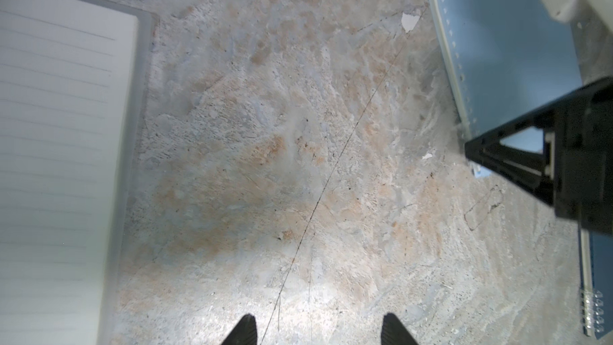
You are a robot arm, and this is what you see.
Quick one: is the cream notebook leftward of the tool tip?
Yes.
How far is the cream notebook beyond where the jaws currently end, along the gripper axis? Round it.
0.09 m.
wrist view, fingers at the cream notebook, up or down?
Up.
